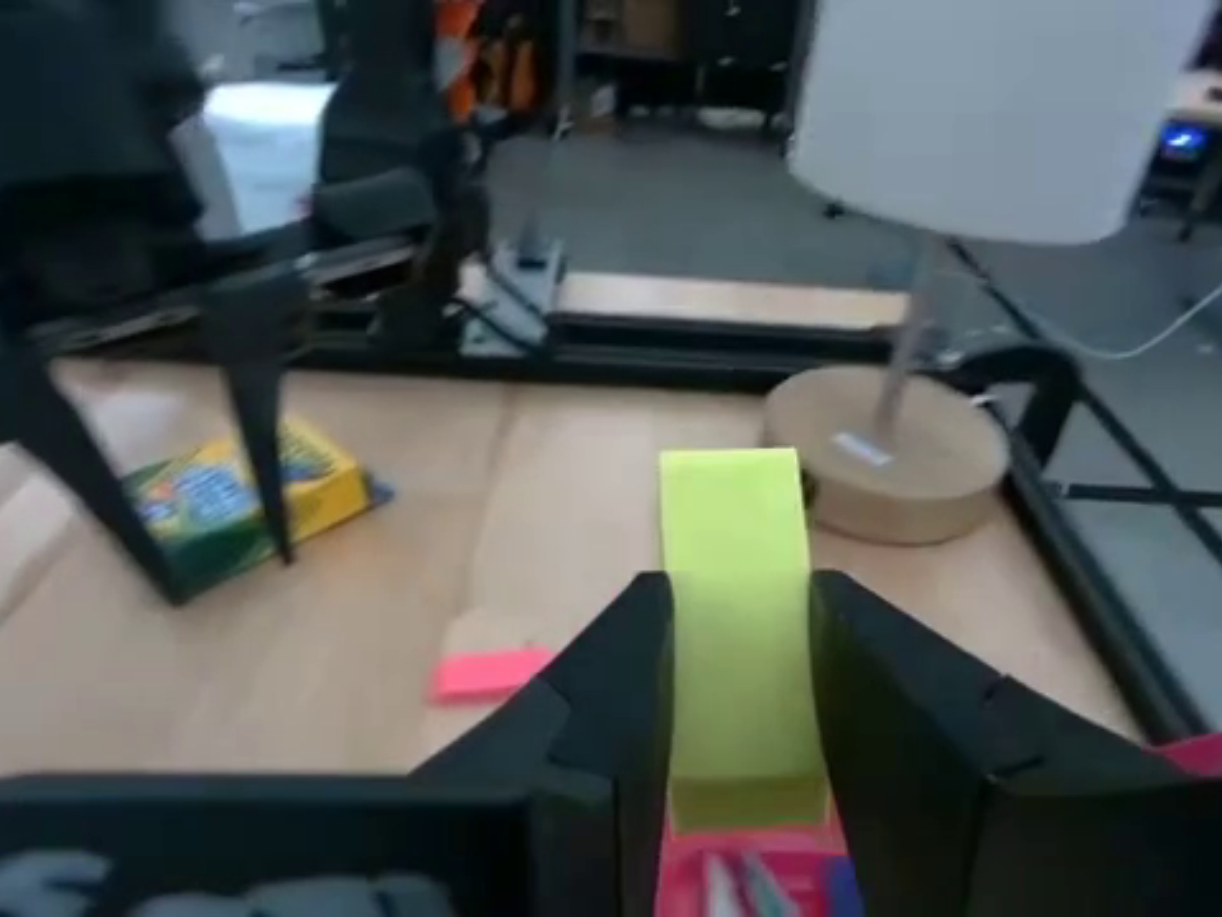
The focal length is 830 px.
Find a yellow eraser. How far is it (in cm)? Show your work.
Location: (744, 765)
Edge pixels: (736, 452), (749, 826)
Size in pixels = sqrt((749 - 736)**2 + (826 - 452)**2) = 374 px
True size ~ 4.7 cm
Distance from the camera = focal length * true size / size in pixels = 830 * 4.7 / 374 = 10.4 cm
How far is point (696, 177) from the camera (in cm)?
379.1
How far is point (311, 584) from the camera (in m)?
0.384
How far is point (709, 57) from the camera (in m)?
4.225
